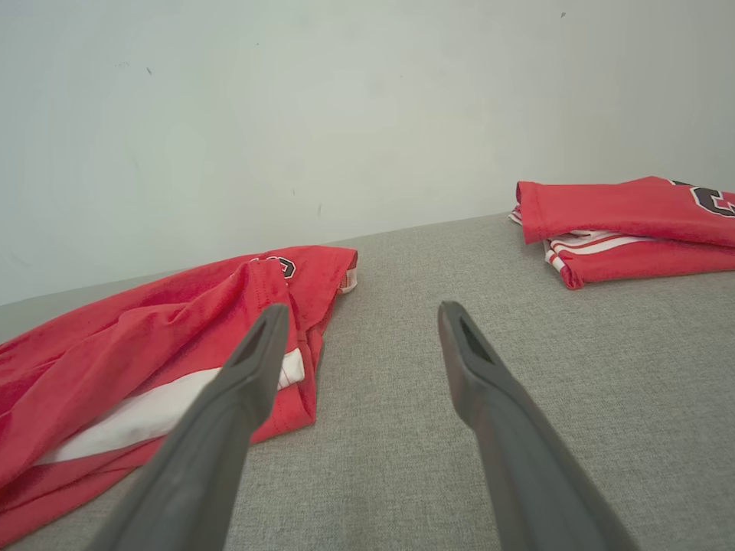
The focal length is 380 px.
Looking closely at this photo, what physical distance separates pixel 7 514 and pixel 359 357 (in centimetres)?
21.3

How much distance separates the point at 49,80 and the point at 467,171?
25.32 inches

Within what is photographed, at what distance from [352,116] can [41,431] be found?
52.5cm

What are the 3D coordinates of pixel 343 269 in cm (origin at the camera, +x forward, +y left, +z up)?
(30.8, 1.9, 0.5)

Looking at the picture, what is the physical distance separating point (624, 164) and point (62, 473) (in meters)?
0.748

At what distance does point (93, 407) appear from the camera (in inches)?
7.98

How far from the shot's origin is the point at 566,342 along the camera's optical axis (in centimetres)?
23.0

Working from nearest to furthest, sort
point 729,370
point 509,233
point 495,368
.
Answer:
1. point 495,368
2. point 729,370
3. point 509,233

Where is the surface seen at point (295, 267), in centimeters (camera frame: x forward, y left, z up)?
(30.8, 5.8, 0.6)

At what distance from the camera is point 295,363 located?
8.41 inches

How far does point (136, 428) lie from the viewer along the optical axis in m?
0.200

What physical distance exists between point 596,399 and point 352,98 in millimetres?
518

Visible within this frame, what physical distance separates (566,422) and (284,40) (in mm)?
578

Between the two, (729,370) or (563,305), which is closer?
(729,370)

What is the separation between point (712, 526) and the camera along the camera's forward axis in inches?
5.22

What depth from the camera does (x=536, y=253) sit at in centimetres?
33.6

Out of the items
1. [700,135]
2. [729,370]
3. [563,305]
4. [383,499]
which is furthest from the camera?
[700,135]

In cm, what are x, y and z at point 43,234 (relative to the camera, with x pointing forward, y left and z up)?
(67.1, 57.5, 7.3)

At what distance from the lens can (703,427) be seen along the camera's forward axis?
6.59 inches

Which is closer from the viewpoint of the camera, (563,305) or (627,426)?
(627,426)

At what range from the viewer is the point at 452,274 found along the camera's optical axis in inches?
12.95

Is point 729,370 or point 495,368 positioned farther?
point 729,370

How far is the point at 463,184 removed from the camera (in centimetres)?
61.5
